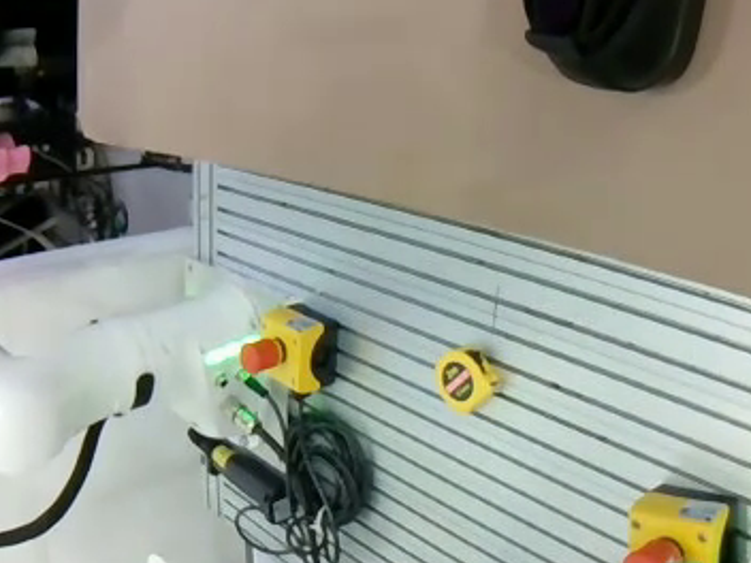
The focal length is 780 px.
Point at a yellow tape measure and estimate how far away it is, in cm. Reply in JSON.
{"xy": [466, 378], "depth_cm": 73.6}
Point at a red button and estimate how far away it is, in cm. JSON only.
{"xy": [261, 357], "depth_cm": 83.0}
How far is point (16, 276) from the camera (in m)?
1.811
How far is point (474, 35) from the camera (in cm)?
48.7
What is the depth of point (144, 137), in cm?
80.6
